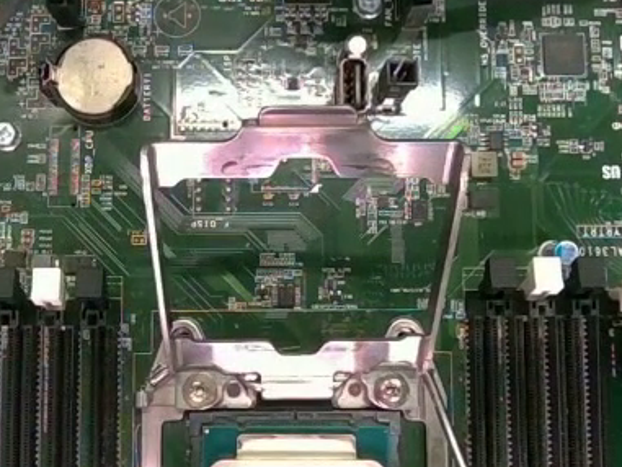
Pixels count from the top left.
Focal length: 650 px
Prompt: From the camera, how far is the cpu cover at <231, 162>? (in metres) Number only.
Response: 0.165

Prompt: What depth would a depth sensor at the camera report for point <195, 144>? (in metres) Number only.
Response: 0.164

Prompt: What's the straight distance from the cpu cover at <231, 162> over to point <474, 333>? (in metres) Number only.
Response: 0.075

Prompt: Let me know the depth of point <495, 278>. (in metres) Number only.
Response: 0.150

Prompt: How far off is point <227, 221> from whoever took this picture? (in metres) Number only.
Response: 0.165

